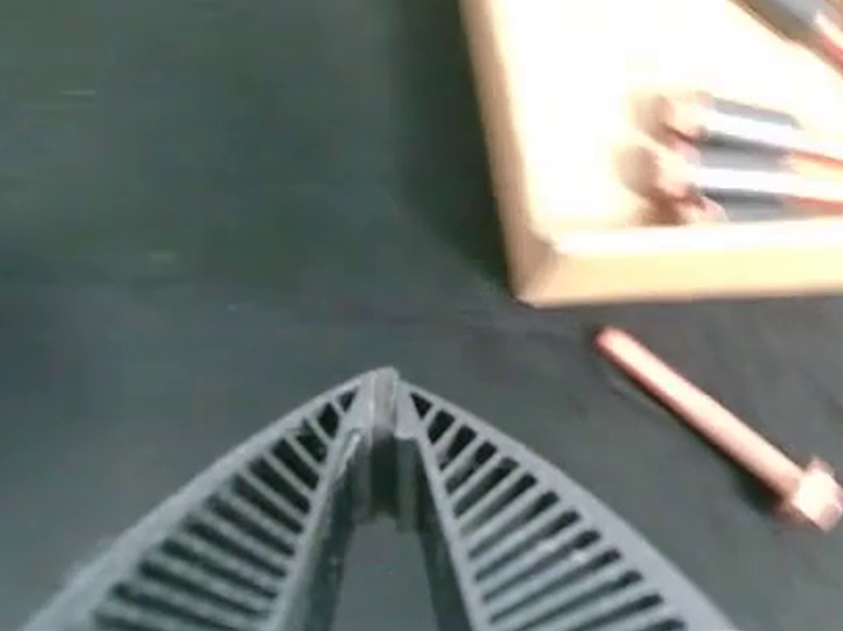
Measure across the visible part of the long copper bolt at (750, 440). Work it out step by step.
Real span ~ 7.3 cm
Opposite edges: (629, 333), (840, 519)
Span in pixels = sqrt((840 - 629)**2 + (519 - 333)**2) = 281 px
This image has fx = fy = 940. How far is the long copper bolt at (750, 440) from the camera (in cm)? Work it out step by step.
Depth = focal length * real span / span in pixels = 940 * 7.3 / 281 = 24.4 cm
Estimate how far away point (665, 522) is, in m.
0.247
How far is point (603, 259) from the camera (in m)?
0.241
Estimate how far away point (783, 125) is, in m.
0.300
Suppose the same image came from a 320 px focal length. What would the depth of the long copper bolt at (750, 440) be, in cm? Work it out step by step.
Depth = focal length * real span / span in pixels = 320 * 7.3 / 281 = 8.3 cm
